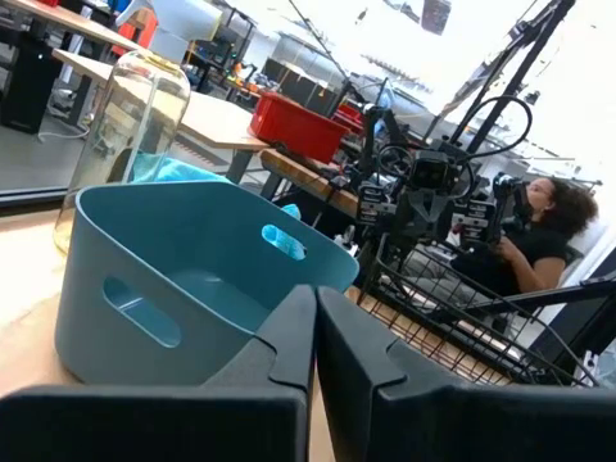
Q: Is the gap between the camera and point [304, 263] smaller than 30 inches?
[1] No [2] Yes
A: 2
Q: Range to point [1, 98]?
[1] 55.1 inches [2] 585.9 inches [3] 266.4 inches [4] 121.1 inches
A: 4
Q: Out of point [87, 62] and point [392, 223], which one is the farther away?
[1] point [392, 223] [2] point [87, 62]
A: 2
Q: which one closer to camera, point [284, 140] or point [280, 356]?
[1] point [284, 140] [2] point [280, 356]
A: 2
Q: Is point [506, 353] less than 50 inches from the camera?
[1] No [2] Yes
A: 2
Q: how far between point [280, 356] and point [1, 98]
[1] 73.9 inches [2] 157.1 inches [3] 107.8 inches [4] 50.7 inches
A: 2
